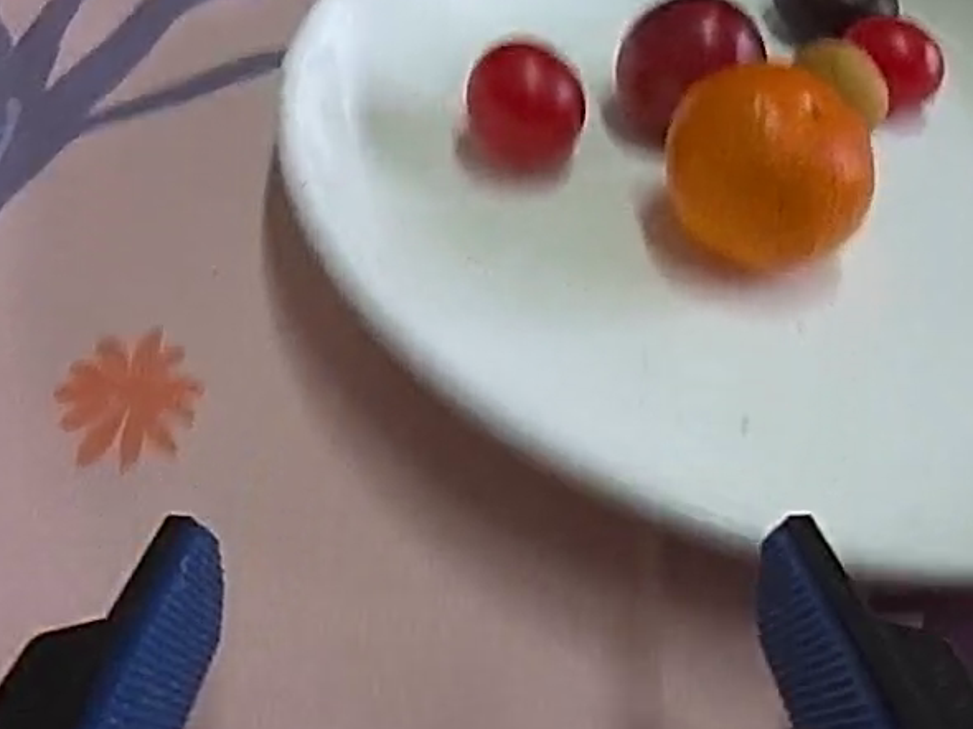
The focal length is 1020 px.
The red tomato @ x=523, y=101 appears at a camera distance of 23.4 centimetres.
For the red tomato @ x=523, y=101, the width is 2.8 centimetres.
